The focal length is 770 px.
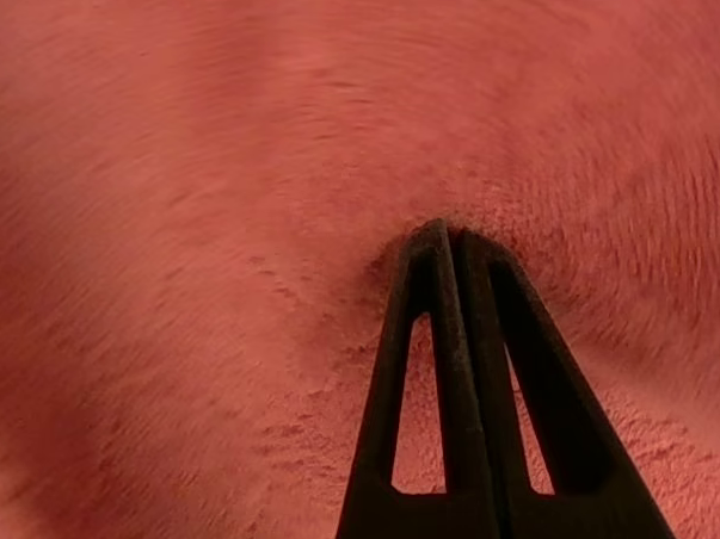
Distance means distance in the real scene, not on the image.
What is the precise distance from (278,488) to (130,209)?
62 mm

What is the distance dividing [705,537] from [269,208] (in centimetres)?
10.9

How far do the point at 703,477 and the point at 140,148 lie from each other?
0.127 meters

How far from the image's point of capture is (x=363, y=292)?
0.146m

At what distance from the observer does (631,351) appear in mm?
143

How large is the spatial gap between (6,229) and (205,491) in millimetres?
64

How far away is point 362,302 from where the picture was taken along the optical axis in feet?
0.480

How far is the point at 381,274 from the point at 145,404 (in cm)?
5.5

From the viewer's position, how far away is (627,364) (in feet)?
0.474

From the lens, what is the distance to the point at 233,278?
0.148 metres

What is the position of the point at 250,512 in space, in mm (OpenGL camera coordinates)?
(-22, -50, -158)

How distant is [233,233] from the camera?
145mm

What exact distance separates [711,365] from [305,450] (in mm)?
81

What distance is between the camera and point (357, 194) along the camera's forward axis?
0.138 metres

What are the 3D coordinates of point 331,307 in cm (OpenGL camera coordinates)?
(-0.5, -0.7, -14.7)

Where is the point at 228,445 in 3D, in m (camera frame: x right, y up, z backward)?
(-0.026, -0.035, -0.156)

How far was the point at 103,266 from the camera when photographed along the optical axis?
148mm

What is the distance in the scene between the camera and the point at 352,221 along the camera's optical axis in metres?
0.141
